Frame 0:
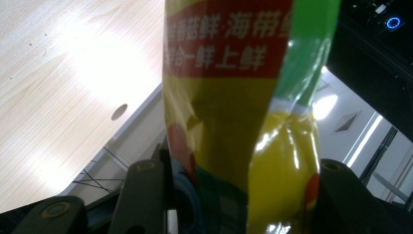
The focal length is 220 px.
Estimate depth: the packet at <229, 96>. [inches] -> 2.1
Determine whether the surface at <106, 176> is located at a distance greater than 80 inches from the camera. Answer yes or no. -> No
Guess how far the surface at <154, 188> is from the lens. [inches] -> 2.6
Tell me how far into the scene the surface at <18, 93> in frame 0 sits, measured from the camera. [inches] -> 9.1
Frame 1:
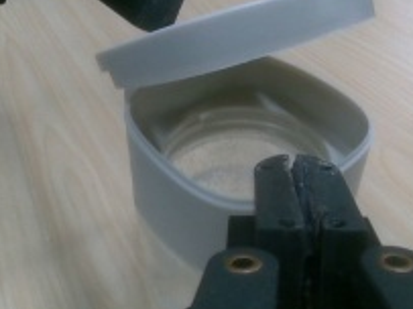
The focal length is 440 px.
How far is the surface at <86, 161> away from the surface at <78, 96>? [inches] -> 2.9
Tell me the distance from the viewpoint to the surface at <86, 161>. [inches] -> 11.2
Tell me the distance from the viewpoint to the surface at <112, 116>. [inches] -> 12.6
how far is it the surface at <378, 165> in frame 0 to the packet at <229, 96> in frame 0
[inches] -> 120.9
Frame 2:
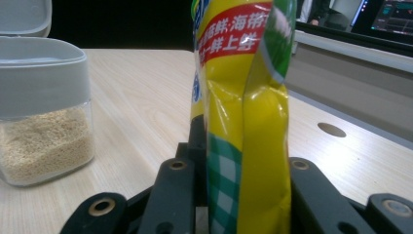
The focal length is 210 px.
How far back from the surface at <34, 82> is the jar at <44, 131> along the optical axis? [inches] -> 1.0
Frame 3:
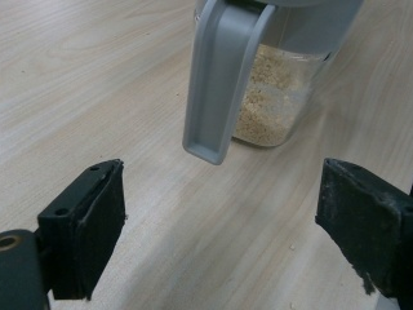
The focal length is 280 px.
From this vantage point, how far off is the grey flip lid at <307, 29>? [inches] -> 4.4
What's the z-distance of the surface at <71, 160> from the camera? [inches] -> 6.1
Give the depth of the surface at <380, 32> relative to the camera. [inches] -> 11.4
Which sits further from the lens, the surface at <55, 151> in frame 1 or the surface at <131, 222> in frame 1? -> surface at <55, 151> in frame 1
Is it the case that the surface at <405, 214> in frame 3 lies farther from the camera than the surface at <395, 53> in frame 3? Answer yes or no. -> No
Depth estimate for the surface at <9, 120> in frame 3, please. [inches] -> 6.5
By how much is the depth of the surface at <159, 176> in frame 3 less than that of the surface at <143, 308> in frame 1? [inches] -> 2.1
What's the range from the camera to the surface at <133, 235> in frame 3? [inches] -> 5.2
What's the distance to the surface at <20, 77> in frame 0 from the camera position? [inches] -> 8.7
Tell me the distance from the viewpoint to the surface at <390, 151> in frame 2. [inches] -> 13.8
